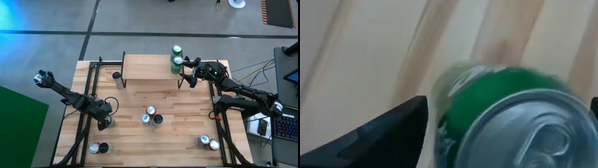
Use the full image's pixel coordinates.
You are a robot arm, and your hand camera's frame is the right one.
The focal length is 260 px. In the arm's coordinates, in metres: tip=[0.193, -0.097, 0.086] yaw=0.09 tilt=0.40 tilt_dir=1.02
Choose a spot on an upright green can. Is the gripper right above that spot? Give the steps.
Upright green can: pixel (520, 128)
Spot straight below the gripper: (509, 107)
Error right in the image ≈ -0.006 m (measured parallel to the ground, though from here the point appears right of the landing spot)
Error up in the image ≈ 0.001 m
Image right, in the arm's axes = (cos(yaw), sin(yaw)) = (cos(0.09), sin(0.09)) = (0.996, 0.090)
Image up, in the arm's axes = (-sin(yaw), cos(yaw)) = (-0.090, 0.996)
Move = error right × image right + error up × image up = -0.006 × (0.996, 0.090) + 0.001 × (-0.090, 0.996) = (-0.006, 0.000) m
Goal = tip + move = (0.193, -0.097) + (-0.006, 0.000) = (0.187, -0.097) m
Distance to move = √((-0.006)² + 0.000²) = 0.006 m
Lined up (within 0.02 m)? 0.006 < 0.02, so yes
